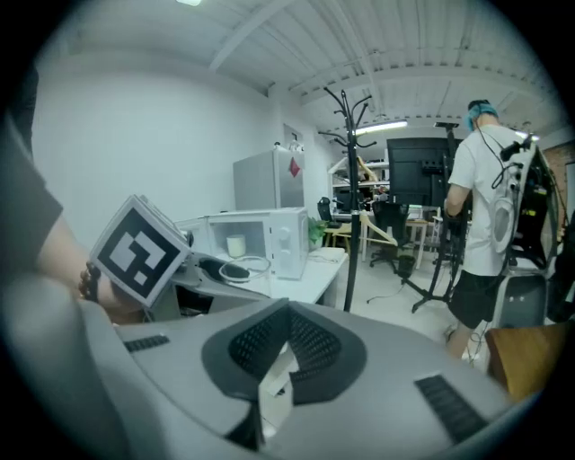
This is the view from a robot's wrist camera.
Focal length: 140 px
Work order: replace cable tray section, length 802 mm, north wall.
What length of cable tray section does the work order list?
802 mm
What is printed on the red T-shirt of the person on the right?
The T-shirt isn't red; it's white.
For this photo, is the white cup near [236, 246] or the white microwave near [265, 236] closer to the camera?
The white microwave sits closer.
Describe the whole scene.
This is a fisheye view of a white-walled workshop or lab, with a gripper's grey body and dark fingers in the foreground. A fiducial marker cube and a table with kitchen items are on the left, and a coat stand rises near the middle. On the right, a person wearing gear on their back faces away from the camera, with office chairs and shelves further behind.
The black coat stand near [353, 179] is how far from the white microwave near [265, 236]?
About 563 millimetres, straight-line.
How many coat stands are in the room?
One
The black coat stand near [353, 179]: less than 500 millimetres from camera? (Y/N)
N
